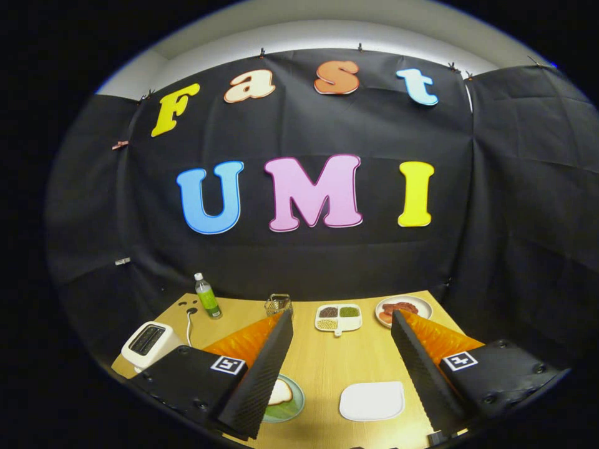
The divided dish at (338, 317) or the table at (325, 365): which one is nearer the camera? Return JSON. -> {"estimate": "table"}
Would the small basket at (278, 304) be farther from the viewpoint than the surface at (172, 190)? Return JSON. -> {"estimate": false}
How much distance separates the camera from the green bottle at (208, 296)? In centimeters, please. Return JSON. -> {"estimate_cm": 67.3}
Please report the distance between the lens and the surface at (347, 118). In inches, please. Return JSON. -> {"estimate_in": 26.3}
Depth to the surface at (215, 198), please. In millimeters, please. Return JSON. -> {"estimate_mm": 792}
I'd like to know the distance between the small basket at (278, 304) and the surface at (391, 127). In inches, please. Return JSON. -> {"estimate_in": 33.9}
